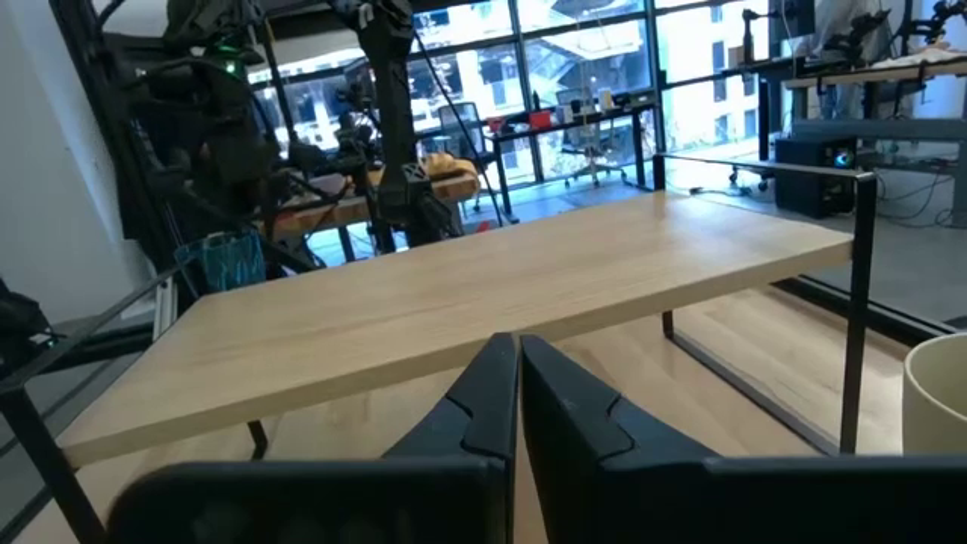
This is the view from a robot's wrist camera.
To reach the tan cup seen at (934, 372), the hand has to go right.
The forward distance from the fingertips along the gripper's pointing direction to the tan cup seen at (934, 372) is 7.6 centimeters.
